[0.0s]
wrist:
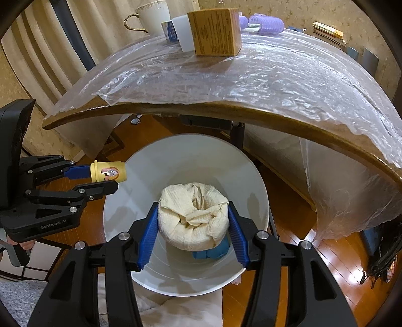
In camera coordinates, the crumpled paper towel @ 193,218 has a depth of 10.1 cm.
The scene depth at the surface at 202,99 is 9.7 cm.
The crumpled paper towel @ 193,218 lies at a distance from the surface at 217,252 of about 25.0 cm.
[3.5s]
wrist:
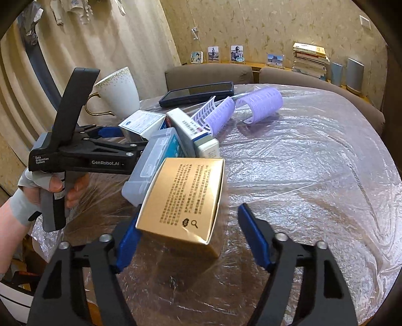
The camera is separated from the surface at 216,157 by 13.7 cm.
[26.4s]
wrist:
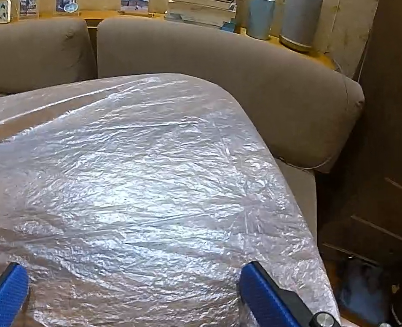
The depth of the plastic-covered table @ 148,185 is 14.9 cm.
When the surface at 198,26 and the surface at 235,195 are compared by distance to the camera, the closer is the surface at 235,195.
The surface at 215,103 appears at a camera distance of 21.7 cm.
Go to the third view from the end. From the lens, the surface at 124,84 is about 13.8 cm away.
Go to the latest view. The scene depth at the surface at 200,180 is 15.7 cm.
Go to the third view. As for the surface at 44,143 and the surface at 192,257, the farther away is the surface at 44,143.
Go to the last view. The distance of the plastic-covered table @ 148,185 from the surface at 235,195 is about 5.2 cm.
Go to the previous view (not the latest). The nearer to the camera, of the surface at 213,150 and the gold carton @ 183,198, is the gold carton @ 183,198.
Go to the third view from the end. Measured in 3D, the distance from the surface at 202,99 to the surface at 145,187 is 27.4 cm.
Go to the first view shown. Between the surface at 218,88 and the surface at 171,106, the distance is 3.7 cm.
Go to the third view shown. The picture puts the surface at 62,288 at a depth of 9.9 cm.
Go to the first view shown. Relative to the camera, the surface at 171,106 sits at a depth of 10.6 cm.
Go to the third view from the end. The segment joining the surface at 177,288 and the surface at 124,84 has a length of 27.2 cm.
